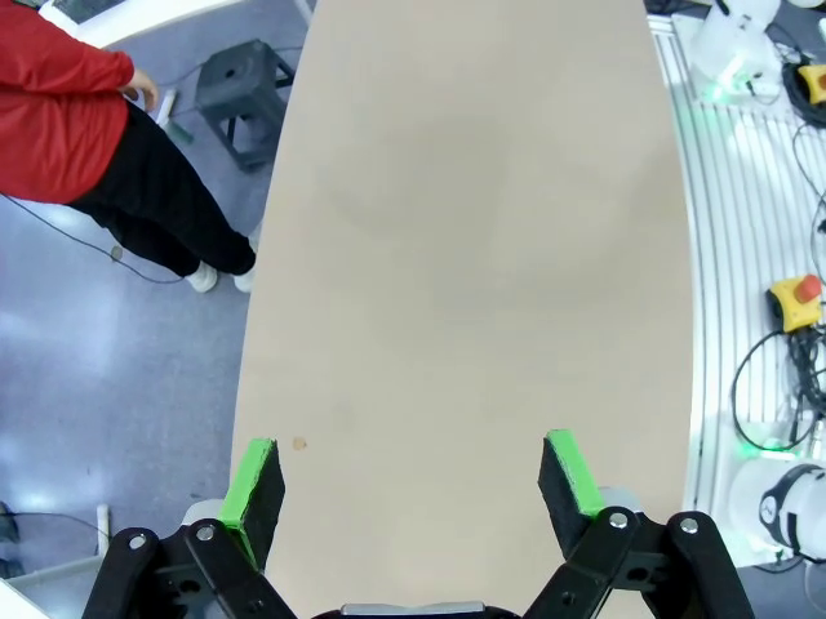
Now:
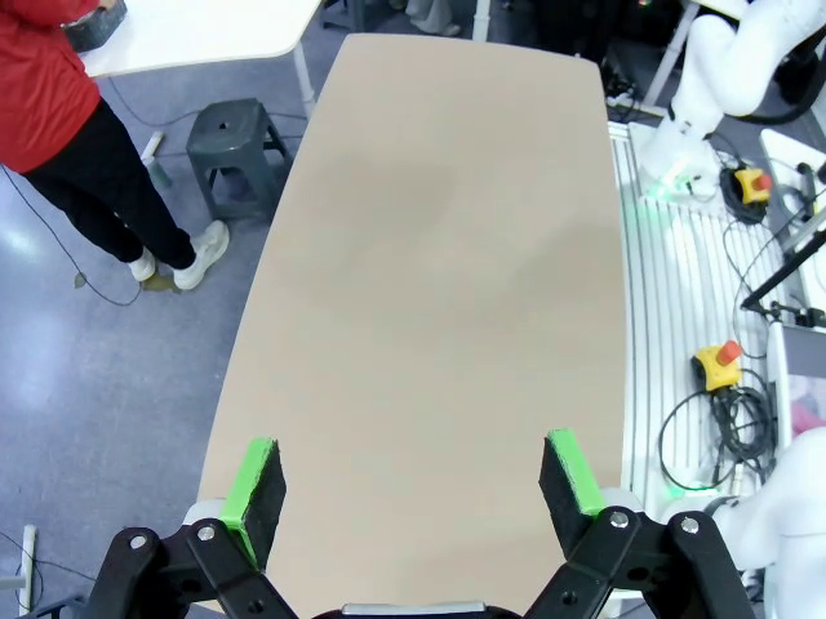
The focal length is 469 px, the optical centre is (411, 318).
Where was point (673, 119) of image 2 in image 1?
[727, 13]
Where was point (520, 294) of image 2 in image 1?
[563, 236]
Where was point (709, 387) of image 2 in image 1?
[786, 328]
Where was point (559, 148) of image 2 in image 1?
[594, 51]
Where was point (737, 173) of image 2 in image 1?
[801, 69]
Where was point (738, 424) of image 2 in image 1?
[818, 368]
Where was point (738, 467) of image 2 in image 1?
[818, 423]
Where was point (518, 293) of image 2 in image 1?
[560, 235]
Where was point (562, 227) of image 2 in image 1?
[606, 147]
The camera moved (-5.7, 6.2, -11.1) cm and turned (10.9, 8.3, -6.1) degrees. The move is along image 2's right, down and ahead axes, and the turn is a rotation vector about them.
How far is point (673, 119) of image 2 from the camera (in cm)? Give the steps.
Match in image 1: (727, 13)
Lens distortion: too large to triangulate
Depth by eye ≈ 82.5 cm
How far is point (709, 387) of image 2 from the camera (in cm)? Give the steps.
Match in image 1: (786, 328)
Lens distortion: too large to triangulate
Depth by eye ≈ 74.5 cm
